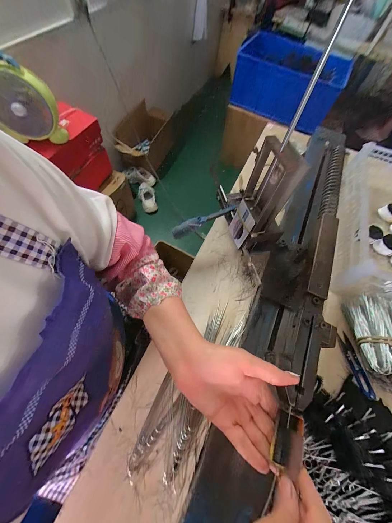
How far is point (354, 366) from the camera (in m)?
0.390
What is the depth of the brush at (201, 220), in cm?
43.5
